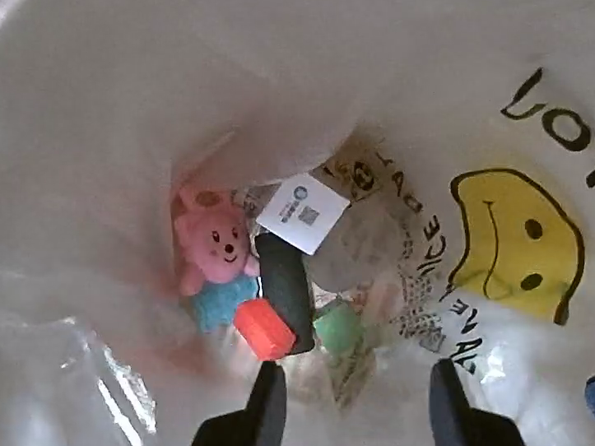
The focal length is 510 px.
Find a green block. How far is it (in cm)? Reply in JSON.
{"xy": [340, 330], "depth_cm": 35.3}
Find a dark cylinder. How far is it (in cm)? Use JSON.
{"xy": [286, 285], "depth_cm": 33.5}
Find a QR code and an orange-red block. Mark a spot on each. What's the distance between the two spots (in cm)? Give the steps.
QR code: pixel (303, 215), depth ≈ 30.8 cm
Orange-red block: pixel (266, 330), depth ≈ 32.4 cm
Difference in the image plane ≈ 7.8 cm
Depth difference = 32.4 - 30.8 = 1.6 cm
Straight-line distance = sqrt(difference in the image plane^2 + depth difference^2) = sqrt(7.8^2 + 1.6^2) = 8.0 cm
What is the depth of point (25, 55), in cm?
7.6
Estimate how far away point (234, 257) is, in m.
0.324
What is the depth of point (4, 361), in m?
0.099
